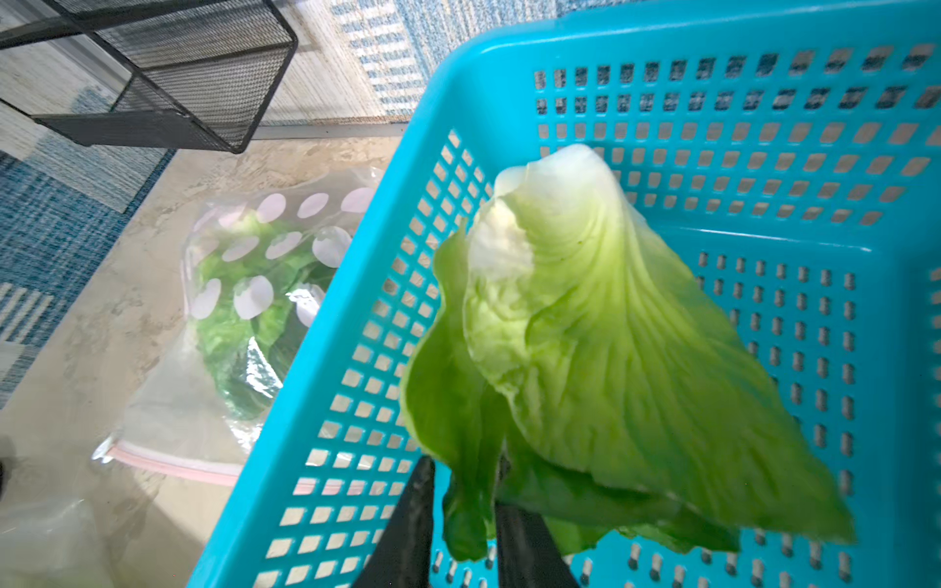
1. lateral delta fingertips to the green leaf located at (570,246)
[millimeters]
Right by 39 mm
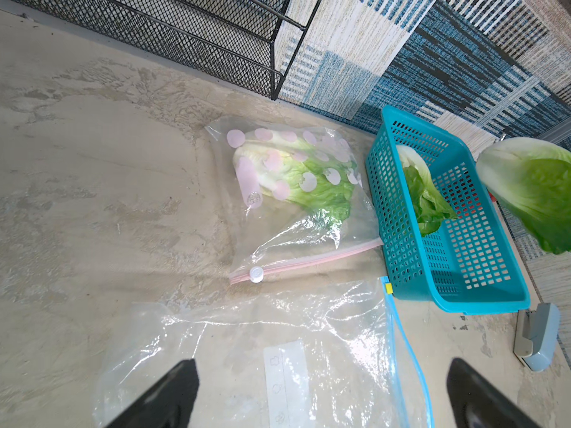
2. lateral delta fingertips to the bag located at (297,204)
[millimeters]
Left by 35 mm
